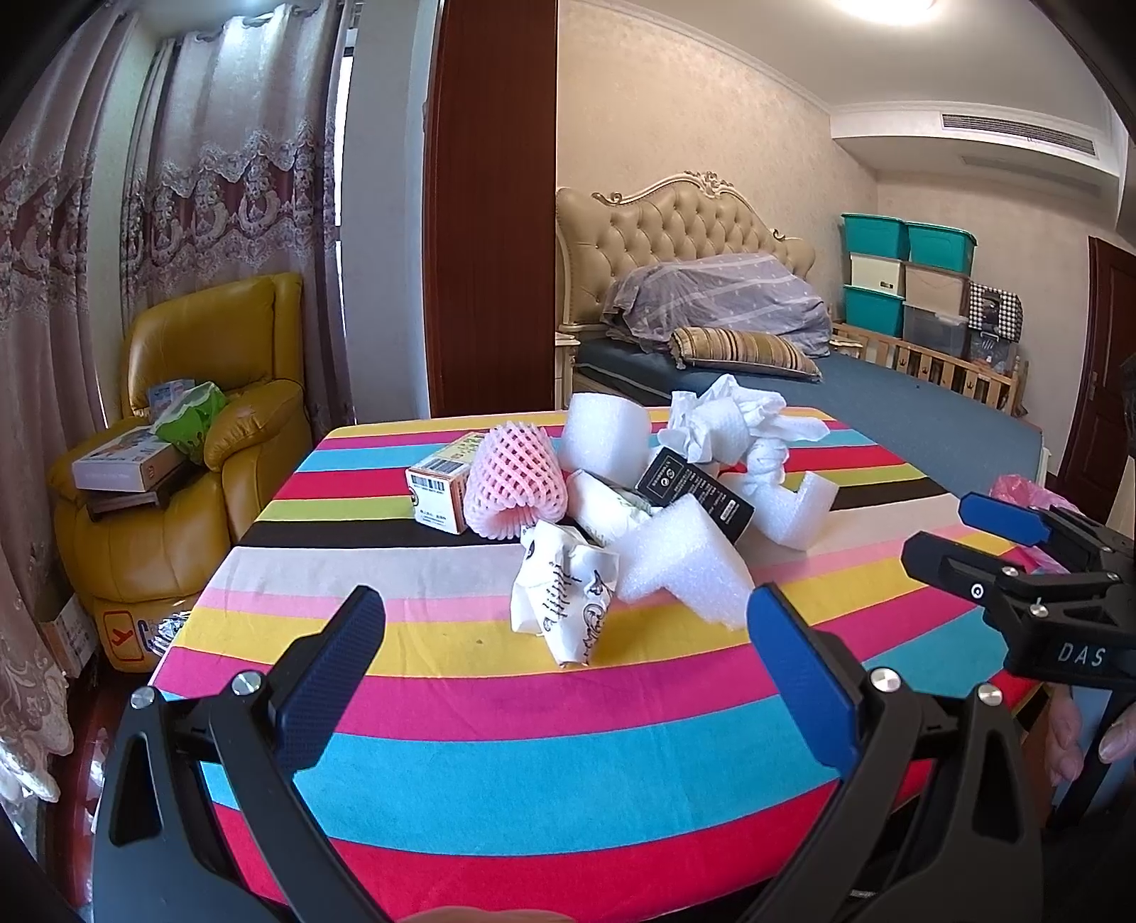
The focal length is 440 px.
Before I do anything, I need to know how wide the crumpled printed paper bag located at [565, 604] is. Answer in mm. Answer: 56 mm
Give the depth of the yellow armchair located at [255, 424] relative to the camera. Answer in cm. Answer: 90.1 cm
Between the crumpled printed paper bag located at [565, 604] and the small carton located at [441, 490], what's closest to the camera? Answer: the crumpled printed paper bag
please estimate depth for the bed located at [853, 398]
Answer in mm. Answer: 1272 mm
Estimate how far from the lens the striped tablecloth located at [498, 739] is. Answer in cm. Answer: 19.5 cm
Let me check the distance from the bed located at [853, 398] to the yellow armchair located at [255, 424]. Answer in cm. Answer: 181.6 cm
